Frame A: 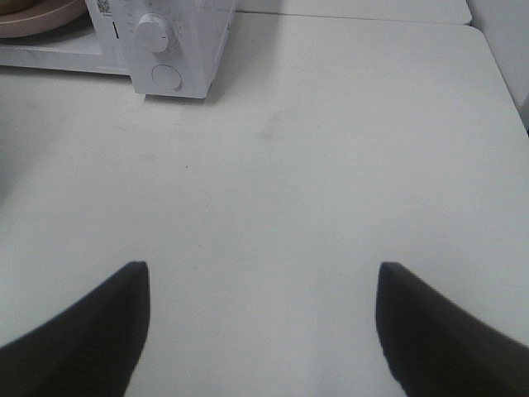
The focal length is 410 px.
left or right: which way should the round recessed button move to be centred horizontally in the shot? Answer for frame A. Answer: Right
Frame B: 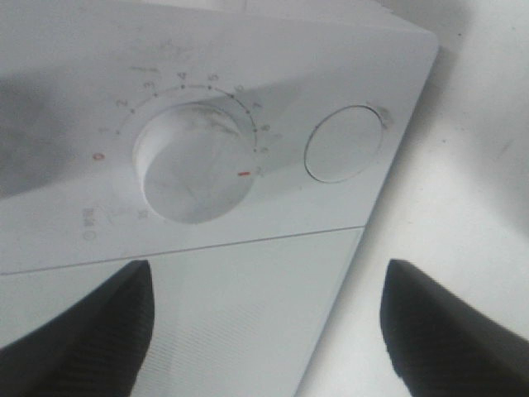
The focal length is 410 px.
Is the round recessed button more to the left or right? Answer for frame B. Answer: Right
